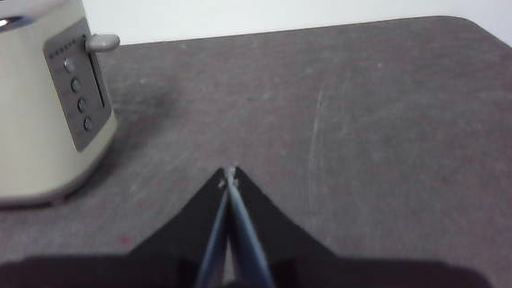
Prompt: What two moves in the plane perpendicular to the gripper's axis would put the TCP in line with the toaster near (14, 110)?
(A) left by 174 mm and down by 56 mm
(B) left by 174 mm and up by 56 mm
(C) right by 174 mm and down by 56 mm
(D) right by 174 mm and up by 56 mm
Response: A

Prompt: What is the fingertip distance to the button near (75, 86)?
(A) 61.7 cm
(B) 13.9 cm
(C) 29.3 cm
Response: C

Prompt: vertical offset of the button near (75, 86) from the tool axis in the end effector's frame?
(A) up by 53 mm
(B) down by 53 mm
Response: B

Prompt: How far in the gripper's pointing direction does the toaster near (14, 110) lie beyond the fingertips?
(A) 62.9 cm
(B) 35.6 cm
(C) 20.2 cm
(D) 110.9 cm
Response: C

